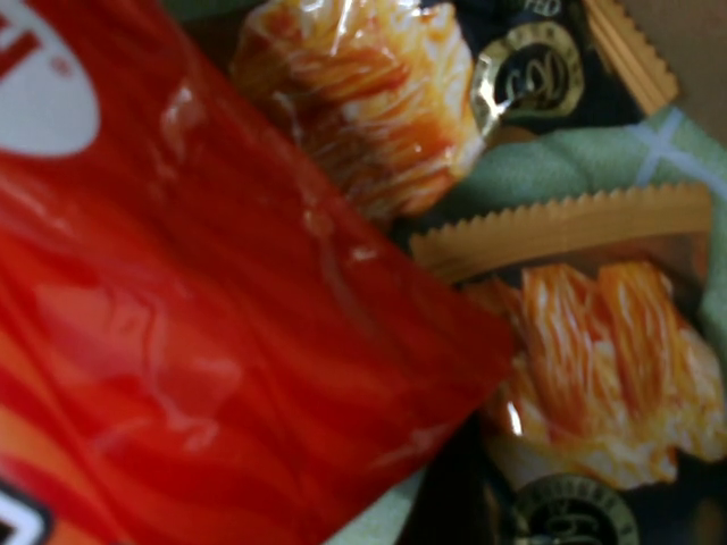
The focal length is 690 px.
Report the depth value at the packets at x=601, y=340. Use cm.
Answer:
It's roughly 11.2 cm from the lens.
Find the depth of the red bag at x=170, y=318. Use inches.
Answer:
Approximately 2.6 in.
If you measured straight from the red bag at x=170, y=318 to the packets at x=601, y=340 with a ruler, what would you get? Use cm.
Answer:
Best guess: 7.4 cm.
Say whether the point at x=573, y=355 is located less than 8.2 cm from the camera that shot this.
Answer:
No
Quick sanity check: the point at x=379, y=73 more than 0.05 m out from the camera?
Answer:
Yes
